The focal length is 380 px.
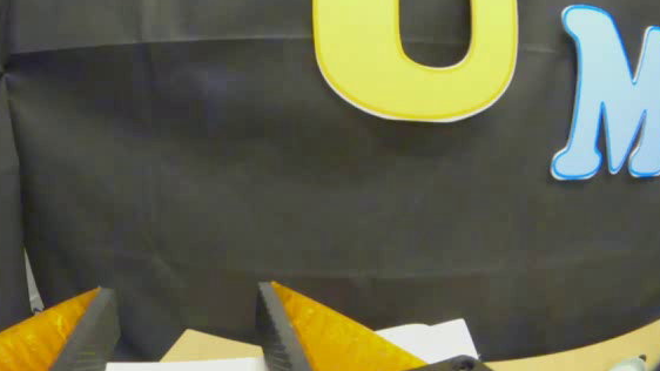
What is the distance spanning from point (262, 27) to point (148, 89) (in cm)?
10.6

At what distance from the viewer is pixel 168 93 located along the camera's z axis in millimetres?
256

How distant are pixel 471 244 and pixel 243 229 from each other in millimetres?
198

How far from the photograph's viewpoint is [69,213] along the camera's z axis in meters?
0.305

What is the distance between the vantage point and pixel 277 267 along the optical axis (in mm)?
320

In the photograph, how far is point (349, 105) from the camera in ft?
0.853

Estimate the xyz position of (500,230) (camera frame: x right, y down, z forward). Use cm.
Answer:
(15.4, 4.8, 30.3)

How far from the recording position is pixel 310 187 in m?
0.286

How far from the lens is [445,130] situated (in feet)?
0.876

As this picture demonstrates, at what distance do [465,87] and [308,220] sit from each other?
6.48 inches

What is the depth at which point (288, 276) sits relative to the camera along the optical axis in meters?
0.324

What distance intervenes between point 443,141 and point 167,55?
0.719 ft

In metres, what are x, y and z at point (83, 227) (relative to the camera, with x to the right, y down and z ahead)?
(-0.237, 0.055, 0.312)

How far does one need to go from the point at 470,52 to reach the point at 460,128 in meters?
0.062

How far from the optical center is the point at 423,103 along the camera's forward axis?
255 millimetres

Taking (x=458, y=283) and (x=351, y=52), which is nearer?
(x=351, y=52)

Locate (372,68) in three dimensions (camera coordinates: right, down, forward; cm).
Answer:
(3.3, -8.7, 24.5)

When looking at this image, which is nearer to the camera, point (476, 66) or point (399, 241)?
point (476, 66)

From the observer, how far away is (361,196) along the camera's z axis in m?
0.289

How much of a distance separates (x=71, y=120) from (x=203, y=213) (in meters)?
0.153
